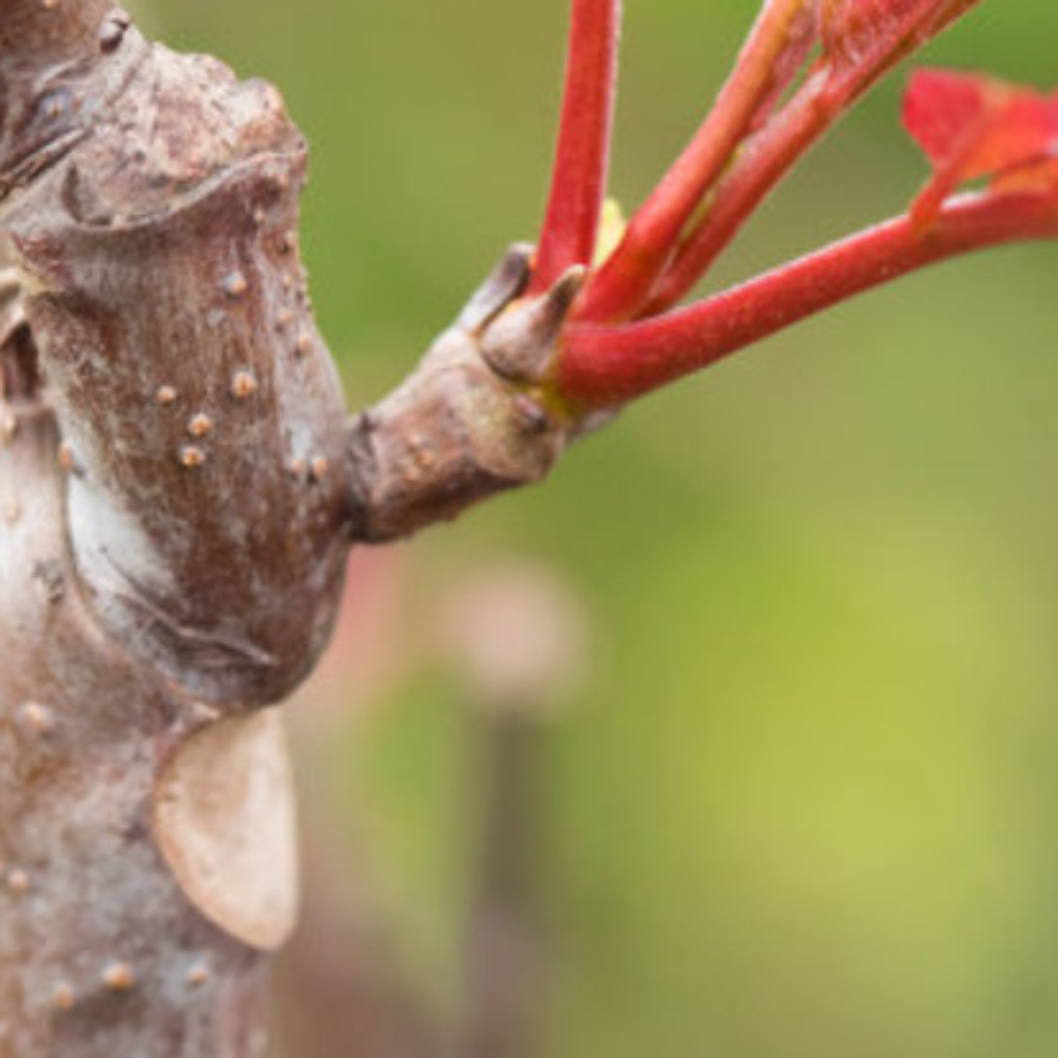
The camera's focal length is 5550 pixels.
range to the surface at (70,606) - 0.223 m
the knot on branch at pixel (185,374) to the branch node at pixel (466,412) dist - 0.011 m
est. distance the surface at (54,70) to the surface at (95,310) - 0.009 m
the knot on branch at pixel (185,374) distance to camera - 0.217 m
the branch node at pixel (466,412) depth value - 0.220 m
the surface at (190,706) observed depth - 0.224 m
